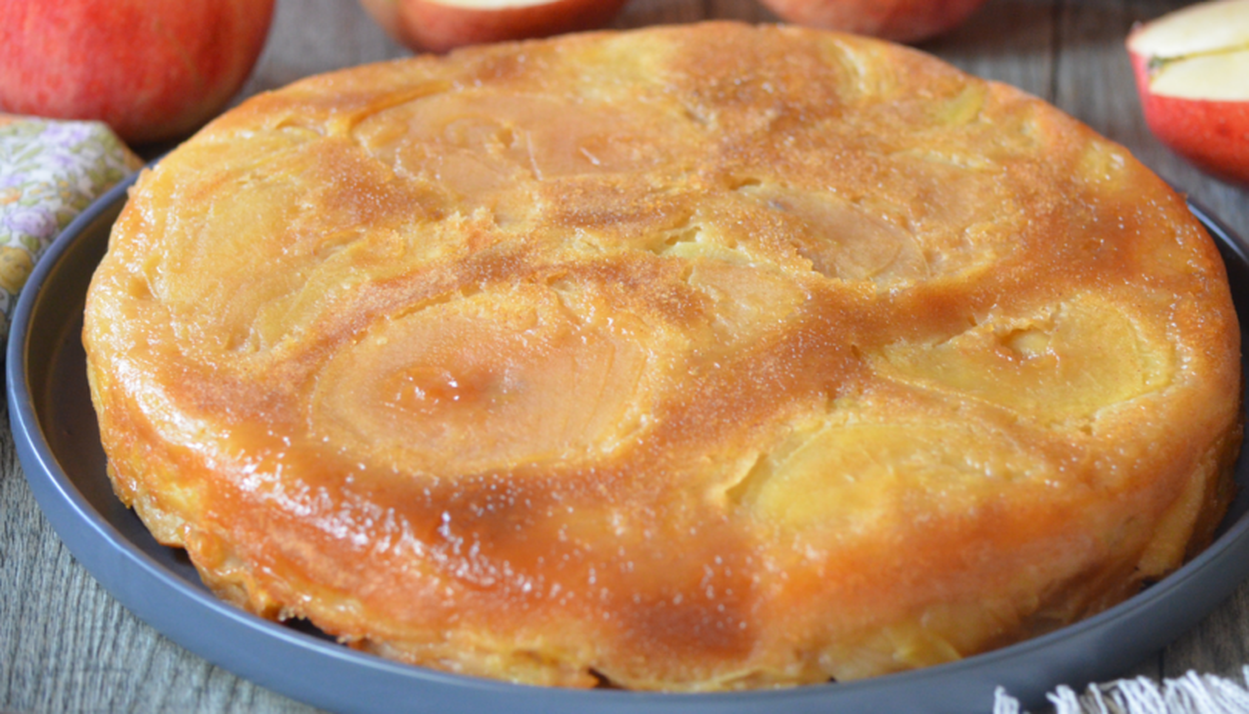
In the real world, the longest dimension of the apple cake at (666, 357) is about 240mm.
